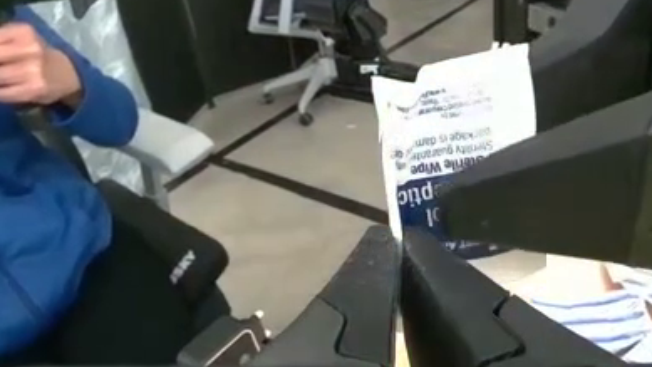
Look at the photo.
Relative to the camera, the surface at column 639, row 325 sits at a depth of 0.36 metres.
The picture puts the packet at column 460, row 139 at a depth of 0.11 metres.
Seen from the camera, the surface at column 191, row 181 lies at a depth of 2.41 metres.
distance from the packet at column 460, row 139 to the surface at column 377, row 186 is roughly 2.03 metres
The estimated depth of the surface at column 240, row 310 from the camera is 1.69 metres.
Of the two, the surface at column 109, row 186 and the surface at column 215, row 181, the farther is the surface at column 215, row 181.
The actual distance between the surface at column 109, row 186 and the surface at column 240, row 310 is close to 0.76 metres.
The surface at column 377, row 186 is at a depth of 2.13 metres.
